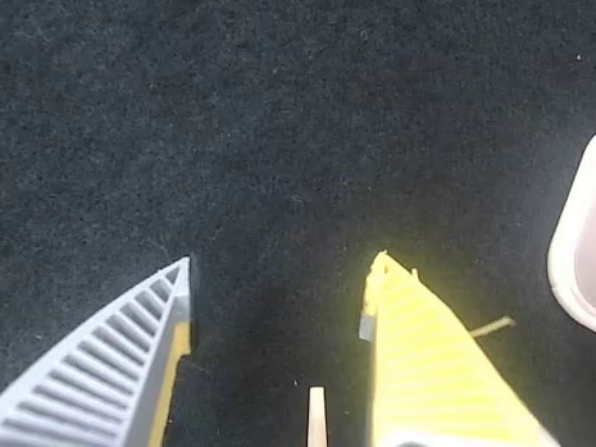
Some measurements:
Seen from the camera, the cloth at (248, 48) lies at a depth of 7.3 inches.
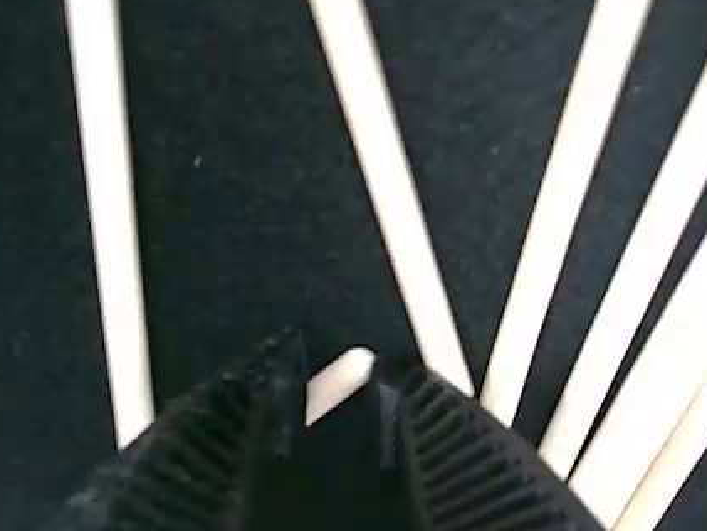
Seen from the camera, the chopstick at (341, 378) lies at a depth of 4.8 inches.
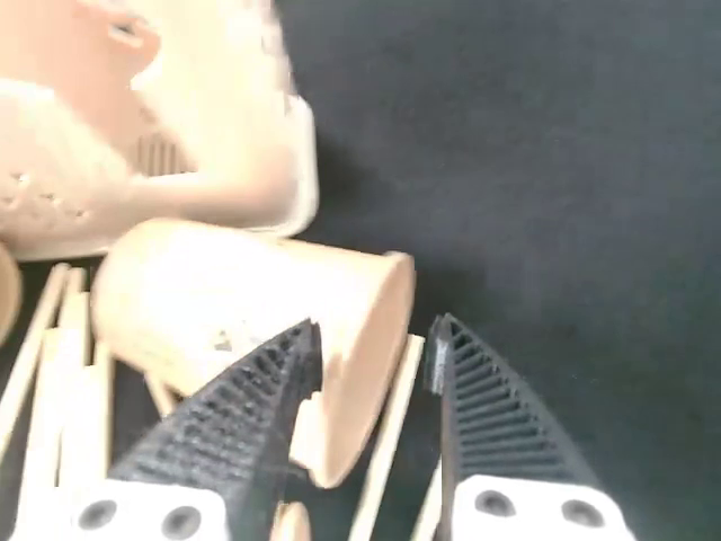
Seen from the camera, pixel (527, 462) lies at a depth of 3.4 inches.
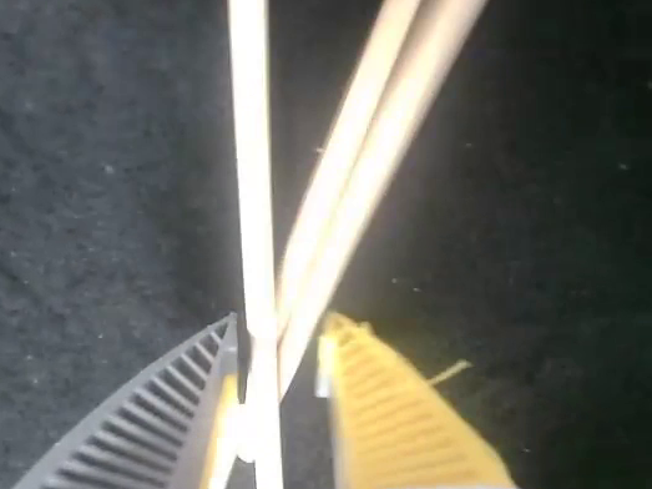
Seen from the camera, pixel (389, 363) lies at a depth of 4.4 inches.
